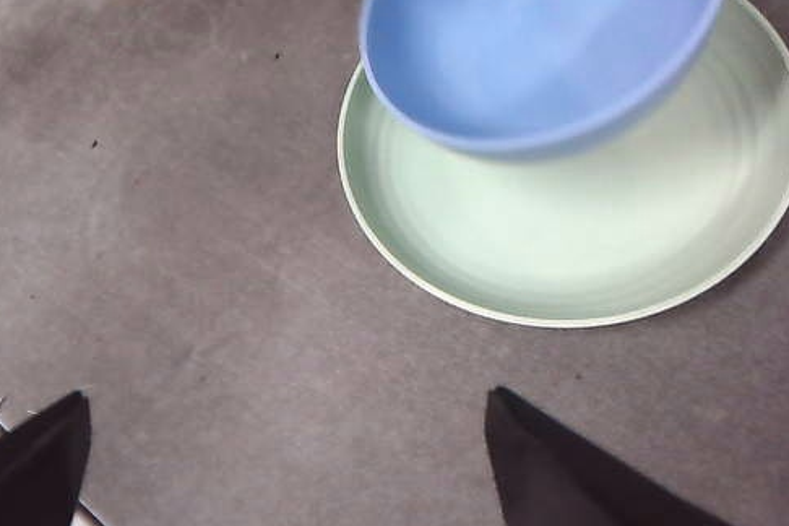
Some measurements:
Horizontally in the frame, is the hand to the right or left of the green plate at 607,232? Return JSON. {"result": "left"}
Is the blue bowl at 525,41 farther from the gripper's fingertips than 10 cm, taking the shortest straight path? Return JSON. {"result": true}
Advancing 30 cm: do the gripper fingertips stop short of the green plate at 607,232? Return JSON. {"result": false}
The blue bowl at 525,41 is the goal: which vertical direction on screen gets the green plate at 607,232 there? Return JSON. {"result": "up"}
